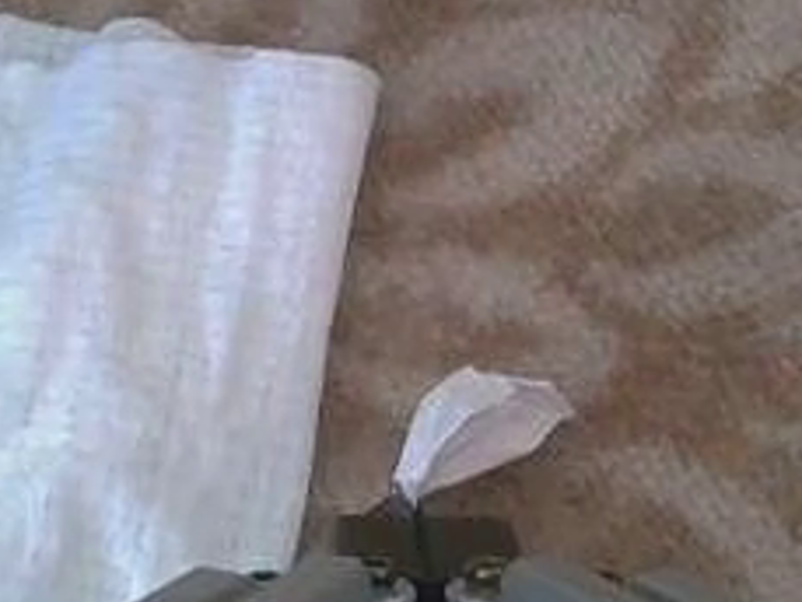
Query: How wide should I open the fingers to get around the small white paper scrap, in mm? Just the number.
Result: 17
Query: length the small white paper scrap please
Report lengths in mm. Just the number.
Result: 31
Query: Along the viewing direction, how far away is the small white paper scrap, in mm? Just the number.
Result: 237
